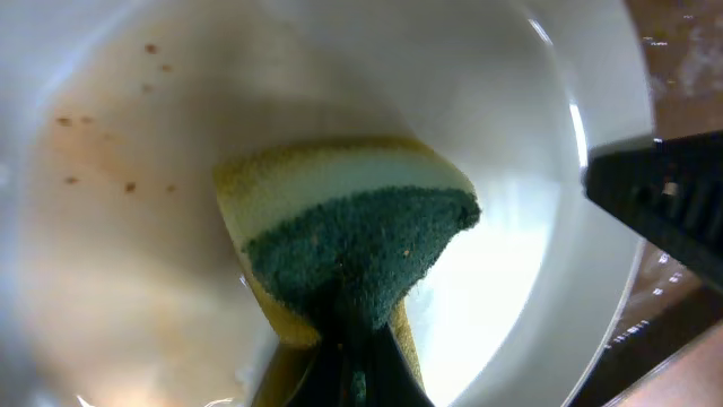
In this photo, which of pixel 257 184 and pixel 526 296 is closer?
pixel 257 184

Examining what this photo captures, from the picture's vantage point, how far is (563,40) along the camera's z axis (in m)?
0.113

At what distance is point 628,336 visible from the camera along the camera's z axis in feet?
0.578

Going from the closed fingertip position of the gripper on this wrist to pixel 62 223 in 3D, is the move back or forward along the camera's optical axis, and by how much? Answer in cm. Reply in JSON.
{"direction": "back", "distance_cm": 1.9}

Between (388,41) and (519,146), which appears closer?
(388,41)

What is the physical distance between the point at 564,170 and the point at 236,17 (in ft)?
0.363

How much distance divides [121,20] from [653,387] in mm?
279

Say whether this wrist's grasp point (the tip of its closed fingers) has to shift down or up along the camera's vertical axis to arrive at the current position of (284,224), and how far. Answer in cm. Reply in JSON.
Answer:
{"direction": "up", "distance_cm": 2.9}

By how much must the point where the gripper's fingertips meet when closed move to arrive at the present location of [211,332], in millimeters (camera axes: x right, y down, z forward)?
(-40, 1, 3)

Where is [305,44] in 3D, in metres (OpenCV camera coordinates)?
(-0.013, -0.037, 0.085)

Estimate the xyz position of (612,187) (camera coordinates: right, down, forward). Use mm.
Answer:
(82, -6, 119)

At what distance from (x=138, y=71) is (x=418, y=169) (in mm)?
69

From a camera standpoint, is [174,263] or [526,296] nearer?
[174,263]

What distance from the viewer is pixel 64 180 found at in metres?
0.075

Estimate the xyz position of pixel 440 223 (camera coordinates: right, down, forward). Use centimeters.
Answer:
(2.1, 0.5, 9.9)

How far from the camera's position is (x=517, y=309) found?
13.3 cm

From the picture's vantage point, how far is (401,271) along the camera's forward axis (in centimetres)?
9.2

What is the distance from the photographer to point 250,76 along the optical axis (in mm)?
83

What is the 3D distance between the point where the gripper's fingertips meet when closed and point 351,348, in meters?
0.012

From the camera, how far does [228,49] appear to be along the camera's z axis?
0.079 metres

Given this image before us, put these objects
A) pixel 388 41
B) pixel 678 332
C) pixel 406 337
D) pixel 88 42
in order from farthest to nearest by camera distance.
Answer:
pixel 678 332 > pixel 406 337 > pixel 388 41 > pixel 88 42

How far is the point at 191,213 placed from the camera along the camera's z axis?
86 millimetres

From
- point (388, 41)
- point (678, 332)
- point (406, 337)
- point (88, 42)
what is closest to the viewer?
point (88, 42)

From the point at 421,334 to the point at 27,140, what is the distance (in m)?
0.114

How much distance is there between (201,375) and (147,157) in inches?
2.43

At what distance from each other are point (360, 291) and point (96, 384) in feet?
0.232

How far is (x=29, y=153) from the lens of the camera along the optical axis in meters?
0.071
